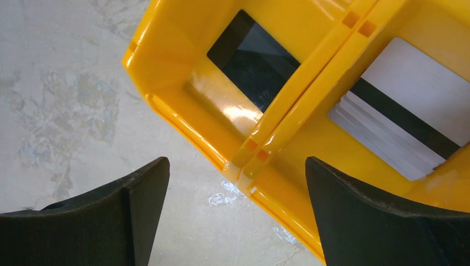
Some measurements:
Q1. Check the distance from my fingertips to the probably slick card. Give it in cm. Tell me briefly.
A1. Estimated at 13.2 cm.

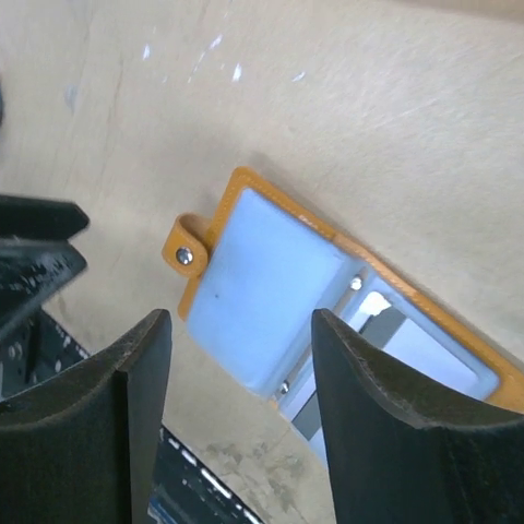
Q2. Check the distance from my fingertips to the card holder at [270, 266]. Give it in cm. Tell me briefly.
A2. Estimated at 7.7 cm.

